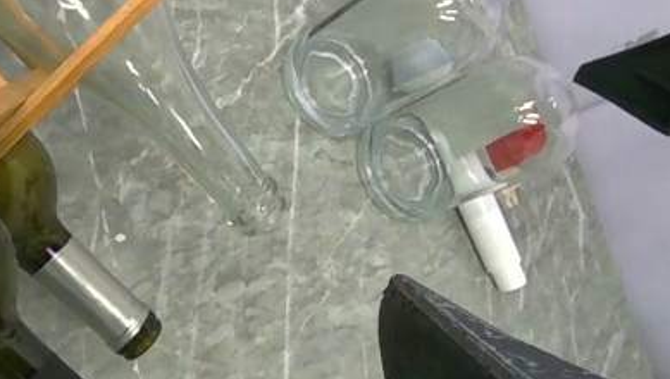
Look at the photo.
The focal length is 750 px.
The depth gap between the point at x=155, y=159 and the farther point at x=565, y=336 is 26.3 cm.
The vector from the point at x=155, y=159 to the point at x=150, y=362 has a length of 14.1 cm.
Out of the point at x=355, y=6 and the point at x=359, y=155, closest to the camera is the point at x=355, y=6.
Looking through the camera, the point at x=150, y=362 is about 46.2 cm away.
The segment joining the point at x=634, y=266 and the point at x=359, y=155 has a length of 41.3 cm.
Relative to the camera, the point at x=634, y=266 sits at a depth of 90.4 cm.
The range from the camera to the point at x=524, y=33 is 91.4 cm.
